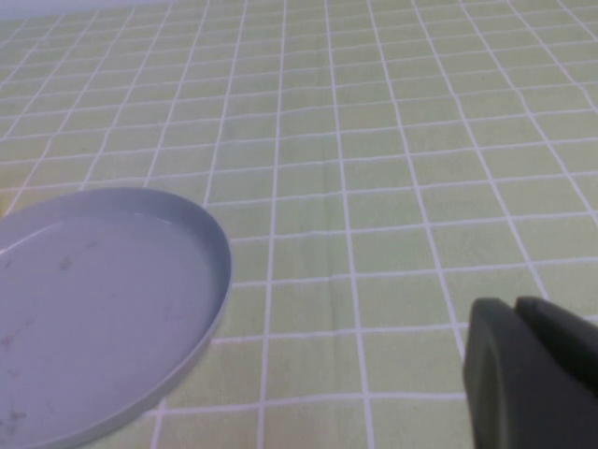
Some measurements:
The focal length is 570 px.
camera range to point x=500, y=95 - 48.9 cm.
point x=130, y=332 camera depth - 31.9 cm.
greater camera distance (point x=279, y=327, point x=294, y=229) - Point x=294, y=229.
